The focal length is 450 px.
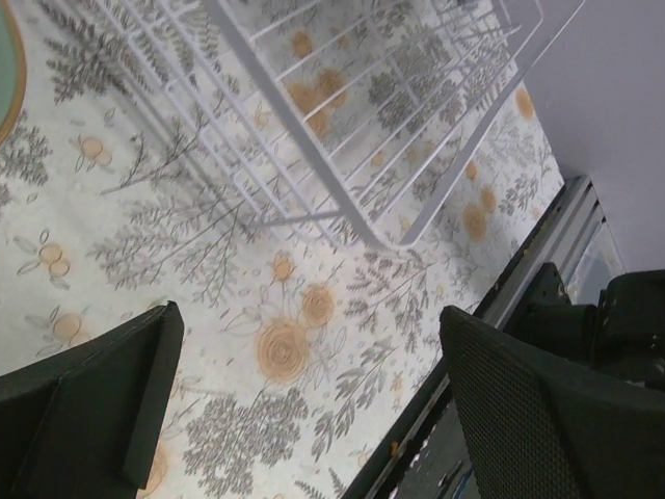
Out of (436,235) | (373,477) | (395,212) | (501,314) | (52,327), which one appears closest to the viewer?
(52,327)

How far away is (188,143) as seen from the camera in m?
0.268

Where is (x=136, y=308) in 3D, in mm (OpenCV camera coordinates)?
(-105, 31, 234)

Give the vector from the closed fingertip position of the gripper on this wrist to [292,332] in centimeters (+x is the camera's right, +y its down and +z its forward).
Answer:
(-1.8, 3.5, 14.7)

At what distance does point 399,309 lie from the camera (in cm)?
36.6

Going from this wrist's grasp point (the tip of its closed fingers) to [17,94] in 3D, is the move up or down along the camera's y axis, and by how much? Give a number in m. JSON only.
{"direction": "up", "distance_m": 0.078}

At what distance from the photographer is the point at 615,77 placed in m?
0.587

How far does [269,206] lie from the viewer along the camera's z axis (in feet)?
0.984

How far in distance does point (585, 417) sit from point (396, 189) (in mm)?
326

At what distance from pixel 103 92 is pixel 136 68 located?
0.027m

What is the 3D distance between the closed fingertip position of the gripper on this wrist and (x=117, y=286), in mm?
132

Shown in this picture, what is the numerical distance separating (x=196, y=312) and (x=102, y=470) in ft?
0.548

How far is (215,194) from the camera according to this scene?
10.82 inches

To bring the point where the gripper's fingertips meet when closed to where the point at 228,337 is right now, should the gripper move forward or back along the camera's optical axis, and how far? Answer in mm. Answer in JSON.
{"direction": "forward", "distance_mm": 117}

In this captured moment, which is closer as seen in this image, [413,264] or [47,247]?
[47,247]

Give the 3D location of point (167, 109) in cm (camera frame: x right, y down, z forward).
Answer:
(-9.8, -8.3, 26.3)

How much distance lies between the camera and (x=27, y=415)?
6.7 cm

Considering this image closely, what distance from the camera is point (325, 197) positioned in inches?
13.13

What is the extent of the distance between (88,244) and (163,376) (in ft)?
0.420

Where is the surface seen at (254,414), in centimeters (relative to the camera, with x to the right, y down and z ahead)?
(-4.8, 10.0, 26.9)

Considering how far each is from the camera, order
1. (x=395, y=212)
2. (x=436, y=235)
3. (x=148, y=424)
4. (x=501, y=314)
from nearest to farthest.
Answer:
1. (x=148, y=424)
2. (x=395, y=212)
3. (x=436, y=235)
4. (x=501, y=314)

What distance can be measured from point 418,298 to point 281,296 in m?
0.140

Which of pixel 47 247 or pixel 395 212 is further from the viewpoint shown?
pixel 395 212

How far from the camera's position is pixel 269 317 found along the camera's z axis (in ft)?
0.940

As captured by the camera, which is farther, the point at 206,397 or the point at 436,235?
the point at 436,235

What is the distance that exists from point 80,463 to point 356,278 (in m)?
0.267

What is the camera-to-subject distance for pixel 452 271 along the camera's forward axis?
1.379 ft
